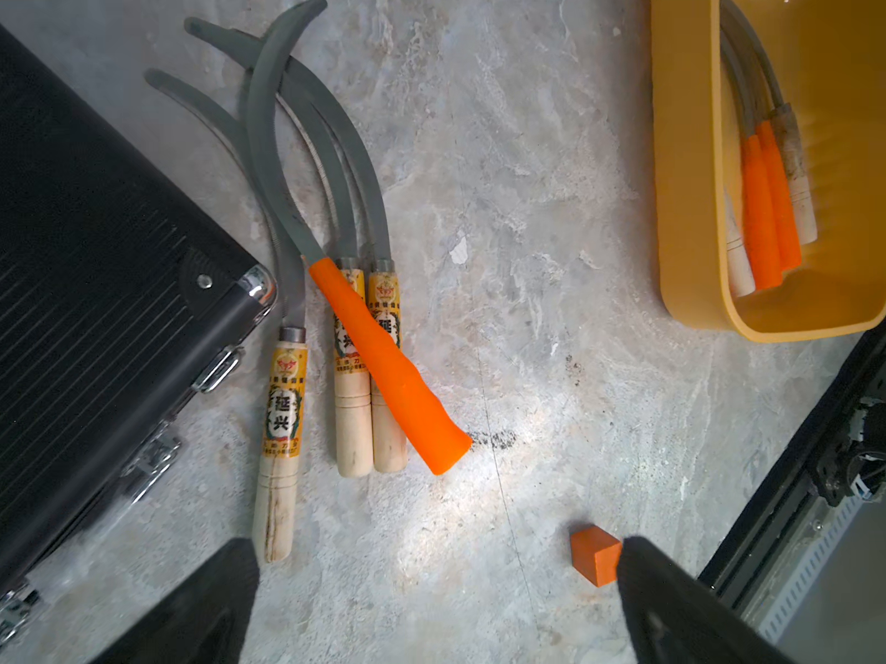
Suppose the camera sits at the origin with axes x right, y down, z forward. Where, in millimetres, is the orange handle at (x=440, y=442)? (3, 60, 233)
